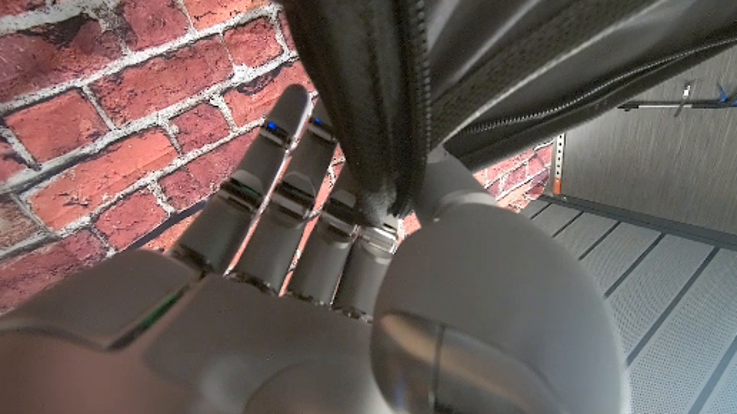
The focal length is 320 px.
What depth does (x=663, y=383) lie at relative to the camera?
1263 millimetres

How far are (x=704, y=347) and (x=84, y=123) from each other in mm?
2054

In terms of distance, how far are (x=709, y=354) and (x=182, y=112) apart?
1942 mm

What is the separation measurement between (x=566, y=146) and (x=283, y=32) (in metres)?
2.258

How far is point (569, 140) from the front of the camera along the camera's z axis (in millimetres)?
2221

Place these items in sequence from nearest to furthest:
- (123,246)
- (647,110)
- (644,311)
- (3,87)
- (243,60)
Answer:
(3,87), (123,246), (243,60), (644,311), (647,110)

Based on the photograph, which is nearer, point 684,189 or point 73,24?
point 73,24

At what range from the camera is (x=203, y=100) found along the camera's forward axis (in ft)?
1.577

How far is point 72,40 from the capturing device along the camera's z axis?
1.203 ft

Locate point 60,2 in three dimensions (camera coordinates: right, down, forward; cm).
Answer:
(-36.5, -22.4, 35.9)

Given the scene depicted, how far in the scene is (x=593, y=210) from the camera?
2.230 m

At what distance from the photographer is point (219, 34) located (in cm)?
47.7

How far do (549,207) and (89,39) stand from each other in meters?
2.574

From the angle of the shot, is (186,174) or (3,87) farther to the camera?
(186,174)

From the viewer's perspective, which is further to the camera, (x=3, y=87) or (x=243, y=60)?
(x=243, y=60)

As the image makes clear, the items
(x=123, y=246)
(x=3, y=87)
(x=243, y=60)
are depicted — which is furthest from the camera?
(x=243, y=60)

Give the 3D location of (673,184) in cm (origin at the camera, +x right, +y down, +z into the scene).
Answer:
(164.1, -10.5, 186.2)

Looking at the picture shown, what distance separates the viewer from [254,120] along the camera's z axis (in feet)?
1.770

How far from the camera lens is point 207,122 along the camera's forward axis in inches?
19.39

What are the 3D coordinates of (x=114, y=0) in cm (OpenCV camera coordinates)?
(-31.8, -23.9, 38.5)

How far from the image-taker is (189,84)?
462mm

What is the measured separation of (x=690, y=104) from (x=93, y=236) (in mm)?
2342

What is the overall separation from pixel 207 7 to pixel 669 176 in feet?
7.631
